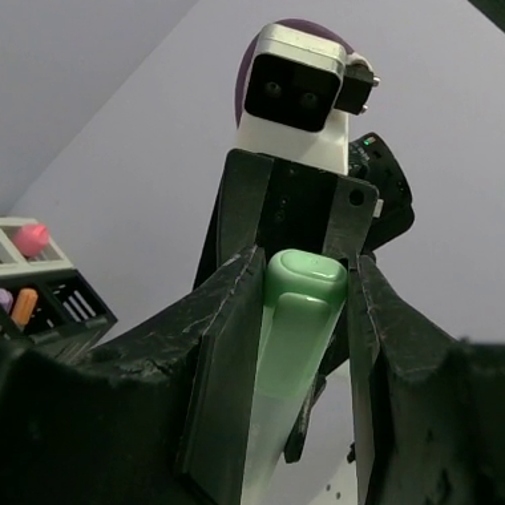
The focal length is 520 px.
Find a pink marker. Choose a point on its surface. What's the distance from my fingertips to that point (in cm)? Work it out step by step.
Where the fingertips would meet: at (304, 262), depth ≈ 14.9 cm
Pink marker: at (31, 238), depth ≈ 74.4 cm
Forward = object depth - fingertip depth = 74.4 - 14.9 = 59.5 cm
Right of the fingertips ≈ -41.6 cm
Down from the fingertips ≈ 3.3 cm
Distance = √(forward² + right² + down²) = √(59.5² + (-41.6)² + 3.3²) = 72.7 cm
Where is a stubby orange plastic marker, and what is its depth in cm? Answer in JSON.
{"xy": [25, 302], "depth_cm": 67.6}
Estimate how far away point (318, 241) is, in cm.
24.5
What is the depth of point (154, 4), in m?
0.874
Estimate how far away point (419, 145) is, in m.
0.847
